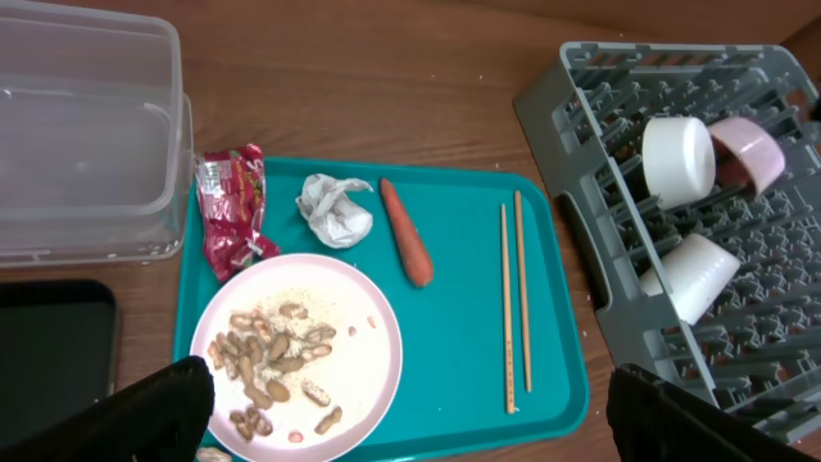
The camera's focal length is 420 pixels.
**Question:** Should the end effector go left or right so it's aligned with the flat black tray @ (53, 347)?
**Answer:** left

**Question:** Along the tool's pointing axis, how far past the tip is the flat black tray @ (53, 347) (inches)?
**Answer:** 7.5 inches

